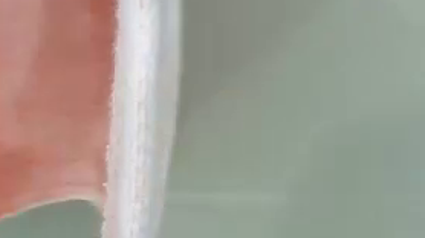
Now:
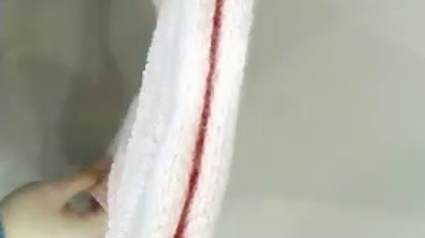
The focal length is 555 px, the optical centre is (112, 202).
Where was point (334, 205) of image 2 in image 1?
[283, 172]
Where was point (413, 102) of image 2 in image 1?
[367, 58]
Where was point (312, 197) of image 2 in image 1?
[259, 165]
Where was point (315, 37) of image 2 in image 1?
out of view
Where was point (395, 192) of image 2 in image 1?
[350, 157]
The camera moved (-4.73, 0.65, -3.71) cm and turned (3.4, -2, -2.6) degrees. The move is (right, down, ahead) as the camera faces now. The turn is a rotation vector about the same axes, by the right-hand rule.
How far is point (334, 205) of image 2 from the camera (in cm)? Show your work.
Same point in image 1: (283, 172)
Lens distortion: too large to triangulate
Depth ≈ 53.1 cm
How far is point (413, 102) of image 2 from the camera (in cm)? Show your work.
Same point in image 1: (367, 58)
Lens distortion: too large to triangulate
Depth ≈ 48.2 cm
